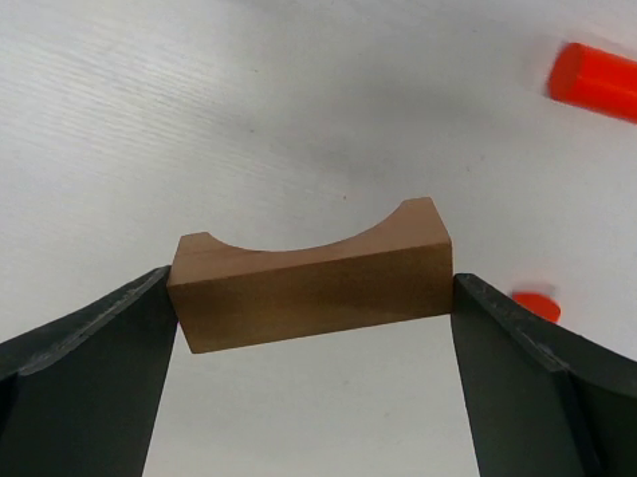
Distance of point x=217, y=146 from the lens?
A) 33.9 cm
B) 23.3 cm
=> B)
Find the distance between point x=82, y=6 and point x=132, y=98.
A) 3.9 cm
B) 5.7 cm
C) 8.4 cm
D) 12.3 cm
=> A)
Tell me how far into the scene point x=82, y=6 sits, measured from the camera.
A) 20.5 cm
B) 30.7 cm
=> A)
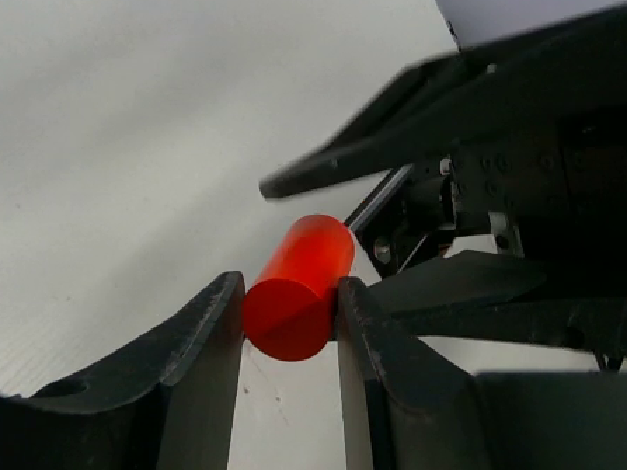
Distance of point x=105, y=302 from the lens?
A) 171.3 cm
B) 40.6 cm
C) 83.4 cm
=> B)
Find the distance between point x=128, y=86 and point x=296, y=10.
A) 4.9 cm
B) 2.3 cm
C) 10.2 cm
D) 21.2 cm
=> D)
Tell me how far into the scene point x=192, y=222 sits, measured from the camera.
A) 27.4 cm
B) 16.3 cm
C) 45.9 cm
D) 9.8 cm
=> C)
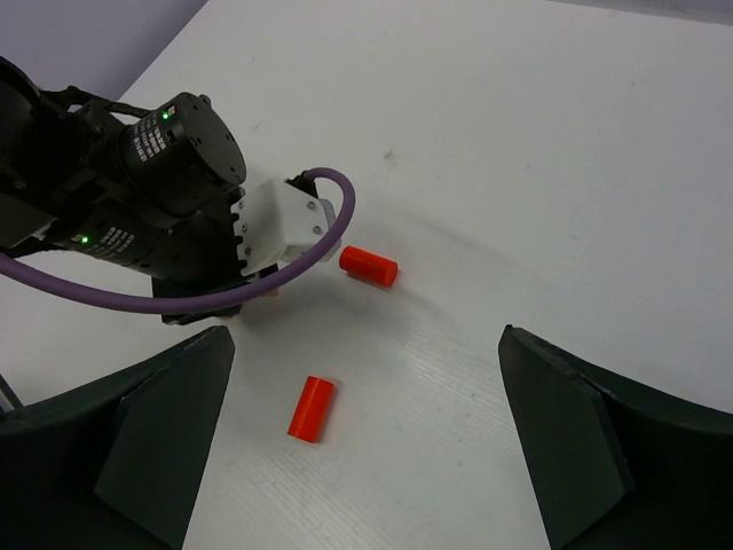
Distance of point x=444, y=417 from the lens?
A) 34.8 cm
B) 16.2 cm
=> A)
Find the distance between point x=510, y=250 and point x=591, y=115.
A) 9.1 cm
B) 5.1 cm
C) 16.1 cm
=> C)
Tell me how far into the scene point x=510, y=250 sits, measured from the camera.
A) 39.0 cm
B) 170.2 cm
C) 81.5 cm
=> A)
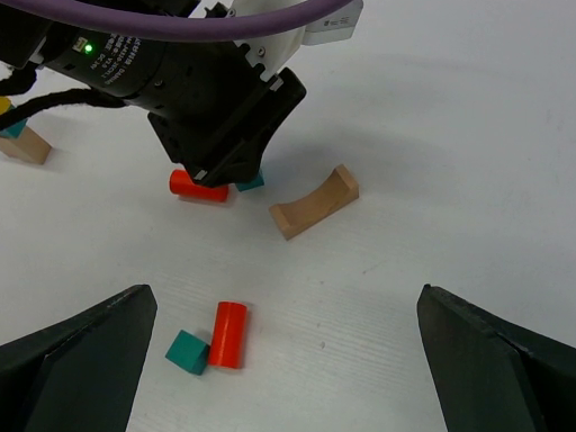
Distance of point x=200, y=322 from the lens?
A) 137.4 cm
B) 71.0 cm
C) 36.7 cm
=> C)
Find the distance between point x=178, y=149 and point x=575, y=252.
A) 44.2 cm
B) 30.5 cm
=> B)
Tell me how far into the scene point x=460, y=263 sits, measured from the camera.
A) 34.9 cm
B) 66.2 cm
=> A)
